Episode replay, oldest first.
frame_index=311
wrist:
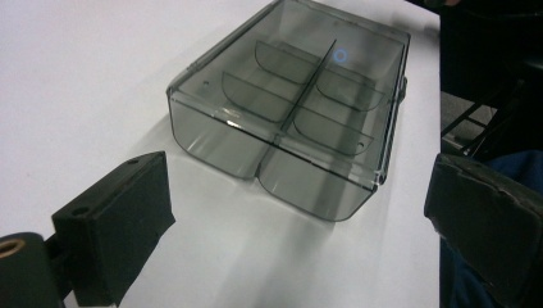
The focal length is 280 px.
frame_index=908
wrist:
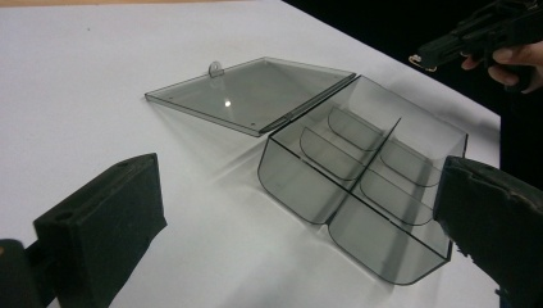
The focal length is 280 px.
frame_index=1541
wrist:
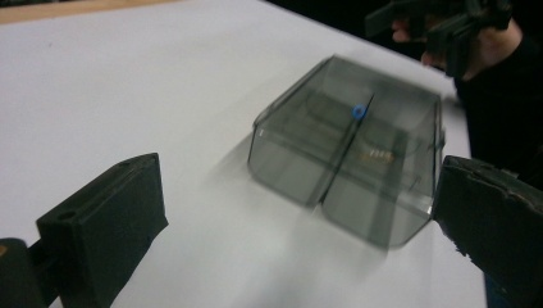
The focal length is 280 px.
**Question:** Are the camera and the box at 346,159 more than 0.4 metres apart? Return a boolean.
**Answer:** False

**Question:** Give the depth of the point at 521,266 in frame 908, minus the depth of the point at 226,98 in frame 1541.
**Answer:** -0.228 metres.

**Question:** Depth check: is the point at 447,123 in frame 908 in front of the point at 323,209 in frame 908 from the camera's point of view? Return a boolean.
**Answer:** False

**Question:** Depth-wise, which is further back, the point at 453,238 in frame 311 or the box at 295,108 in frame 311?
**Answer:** The box at 295,108 in frame 311.

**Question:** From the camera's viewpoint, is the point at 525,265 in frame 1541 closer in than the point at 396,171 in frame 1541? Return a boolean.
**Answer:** True

